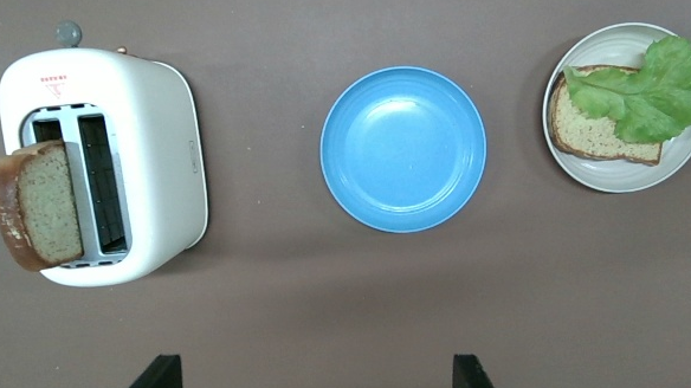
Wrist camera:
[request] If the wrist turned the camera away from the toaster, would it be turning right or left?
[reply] right
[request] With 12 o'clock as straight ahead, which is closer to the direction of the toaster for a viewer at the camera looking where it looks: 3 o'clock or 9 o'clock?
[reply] 9 o'clock
